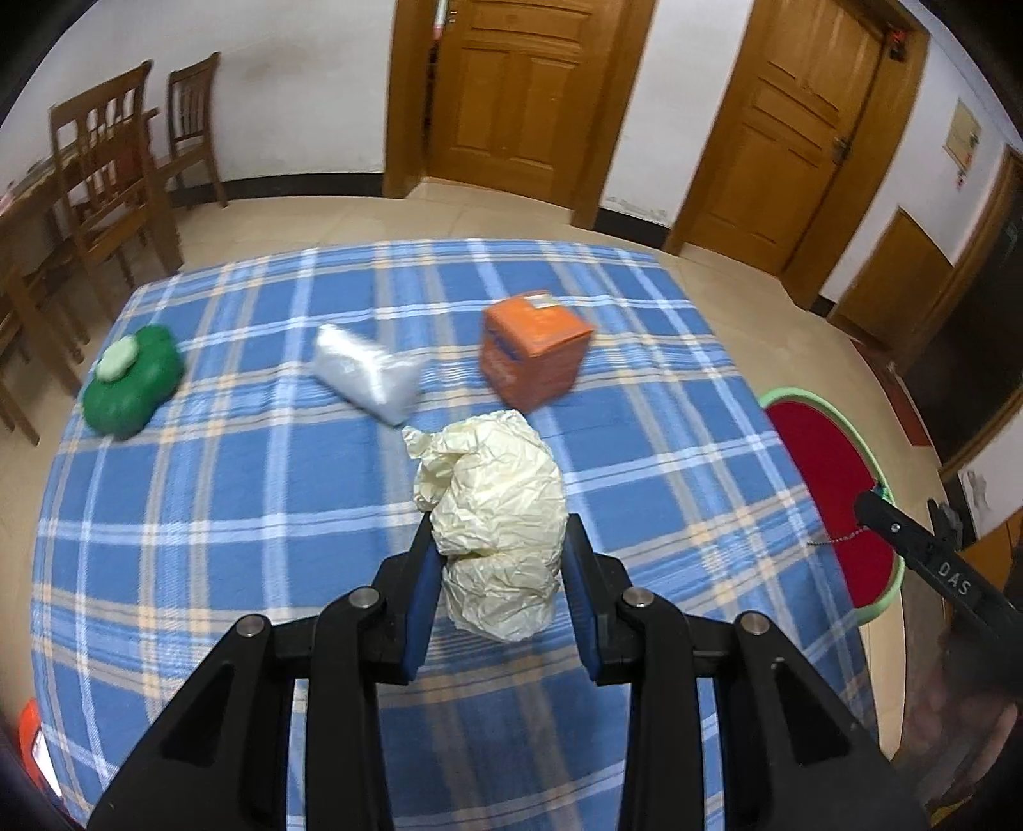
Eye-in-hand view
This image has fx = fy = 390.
The real-world width of the orange box is close to 6.6 cm.
From the lens, the blue plaid cloth is about 17.3 cm away.
The camera sees the orange box at a depth of 19.0 cm.
